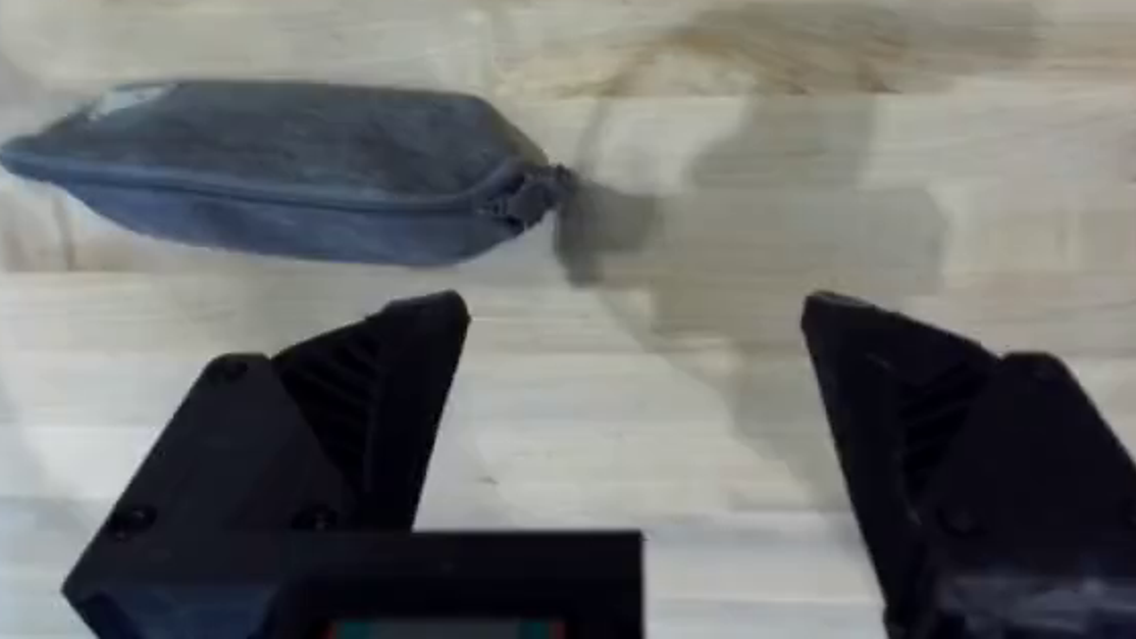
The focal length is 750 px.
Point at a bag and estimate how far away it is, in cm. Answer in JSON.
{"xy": [306, 170], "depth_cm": 31.4}
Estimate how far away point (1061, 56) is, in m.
0.36
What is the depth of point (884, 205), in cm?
38.0
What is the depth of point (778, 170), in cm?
38.1
